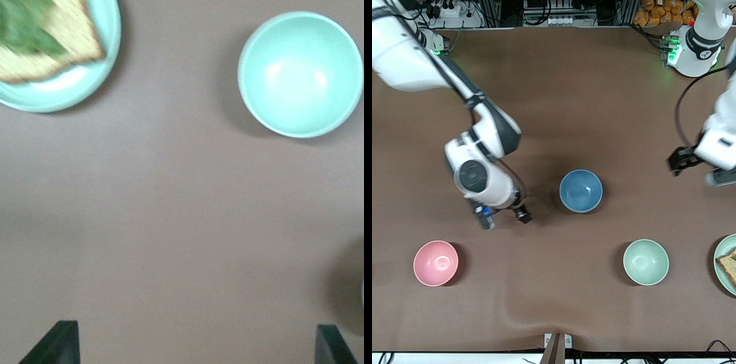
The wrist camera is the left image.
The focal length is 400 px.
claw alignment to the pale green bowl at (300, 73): Right by 0.101 metres, then up by 0.178 metres.
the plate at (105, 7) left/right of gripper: Left.
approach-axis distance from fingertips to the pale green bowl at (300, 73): 0.329 metres.
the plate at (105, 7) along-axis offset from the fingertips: 0.334 metres.
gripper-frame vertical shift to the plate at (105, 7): Up by 0.256 metres.
